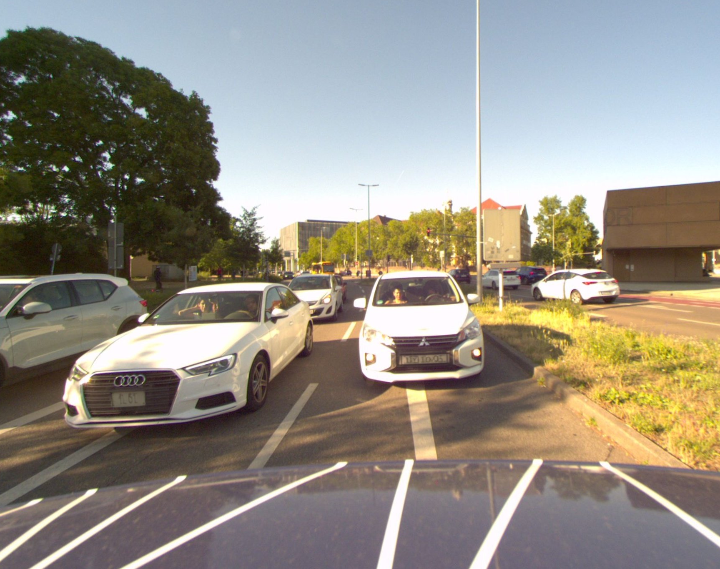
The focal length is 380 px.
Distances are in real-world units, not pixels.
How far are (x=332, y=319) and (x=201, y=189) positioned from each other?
24.5 metres

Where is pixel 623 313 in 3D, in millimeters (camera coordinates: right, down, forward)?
(9217, 1015, 12053)

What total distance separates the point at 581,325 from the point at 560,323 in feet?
2.11

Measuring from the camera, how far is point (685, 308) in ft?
41.4

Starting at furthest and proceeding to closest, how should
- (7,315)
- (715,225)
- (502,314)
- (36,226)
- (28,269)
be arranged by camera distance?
(36,226) > (28,269) > (715,225) > (502,314) > (7,315)

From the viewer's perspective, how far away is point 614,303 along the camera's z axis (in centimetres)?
1402

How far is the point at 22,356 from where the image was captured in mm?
5609

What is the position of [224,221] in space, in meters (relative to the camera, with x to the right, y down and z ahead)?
(-11.79, -5.74, 35.98)

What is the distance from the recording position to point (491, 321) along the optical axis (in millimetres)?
9912

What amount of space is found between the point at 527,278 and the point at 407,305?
26.2 m

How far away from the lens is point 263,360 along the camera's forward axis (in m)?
4.77

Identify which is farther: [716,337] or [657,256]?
[657,256]

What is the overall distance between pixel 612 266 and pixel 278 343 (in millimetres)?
34747

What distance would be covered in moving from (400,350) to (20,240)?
1290 centimetres

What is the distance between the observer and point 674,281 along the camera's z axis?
28.4 meters

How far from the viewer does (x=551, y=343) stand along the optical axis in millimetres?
7296

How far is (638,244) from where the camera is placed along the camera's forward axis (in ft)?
88.2

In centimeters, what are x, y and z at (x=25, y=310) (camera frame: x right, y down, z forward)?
(-469, 36, 617)

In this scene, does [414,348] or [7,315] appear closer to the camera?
[414,348]

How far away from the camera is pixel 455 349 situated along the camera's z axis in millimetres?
4558

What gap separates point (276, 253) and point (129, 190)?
72.3 ft

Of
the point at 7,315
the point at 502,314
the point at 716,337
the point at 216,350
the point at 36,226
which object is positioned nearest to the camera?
the point at 216,350

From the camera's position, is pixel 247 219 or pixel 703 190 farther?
pixel 247 219
